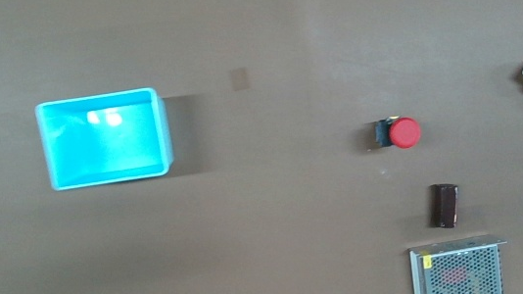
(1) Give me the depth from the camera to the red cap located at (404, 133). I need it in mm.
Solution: 476
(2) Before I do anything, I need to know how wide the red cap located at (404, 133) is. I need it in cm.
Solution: 3.9
